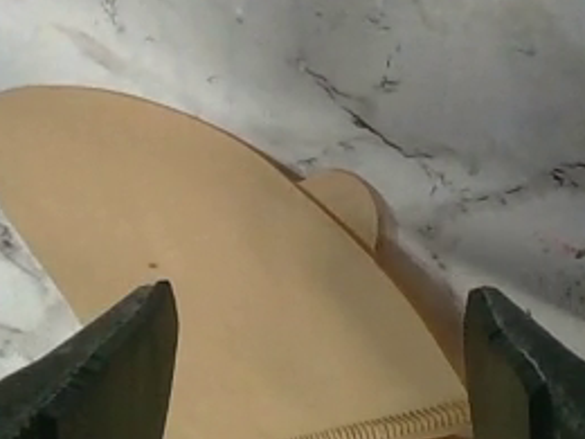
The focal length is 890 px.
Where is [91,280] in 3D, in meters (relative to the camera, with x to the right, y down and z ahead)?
(-0.052, 0.016, 0.233)

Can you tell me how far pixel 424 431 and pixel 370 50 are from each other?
0.261 feet

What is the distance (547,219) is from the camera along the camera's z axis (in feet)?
0.481

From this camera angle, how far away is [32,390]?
4.01 inches

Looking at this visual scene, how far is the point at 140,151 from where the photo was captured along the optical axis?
0.198 m

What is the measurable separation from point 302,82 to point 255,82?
11 millimetres

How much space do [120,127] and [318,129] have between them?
54 millimetres

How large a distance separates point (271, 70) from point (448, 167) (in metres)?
0.039

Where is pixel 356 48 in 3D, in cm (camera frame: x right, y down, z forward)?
(1.1, -3.0, 15.3)

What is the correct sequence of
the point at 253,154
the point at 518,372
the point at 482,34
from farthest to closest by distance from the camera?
the point at 253,154, the point at 482,34, the point at 518,372

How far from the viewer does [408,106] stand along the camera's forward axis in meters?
0.152

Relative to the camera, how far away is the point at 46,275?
0.803 feet

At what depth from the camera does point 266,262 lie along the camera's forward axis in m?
0.191

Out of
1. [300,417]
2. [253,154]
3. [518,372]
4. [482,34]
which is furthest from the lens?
[300,417]

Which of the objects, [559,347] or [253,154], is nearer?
[559,347]

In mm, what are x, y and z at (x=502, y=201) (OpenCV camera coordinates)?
(36, -3, 150)

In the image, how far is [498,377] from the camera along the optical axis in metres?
0.115

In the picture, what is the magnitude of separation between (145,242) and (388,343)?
67 mm

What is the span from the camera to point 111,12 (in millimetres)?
184

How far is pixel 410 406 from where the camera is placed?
0.590 feet

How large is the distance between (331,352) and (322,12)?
2.88 inches

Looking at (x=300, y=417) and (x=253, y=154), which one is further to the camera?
(x=300, y=417)
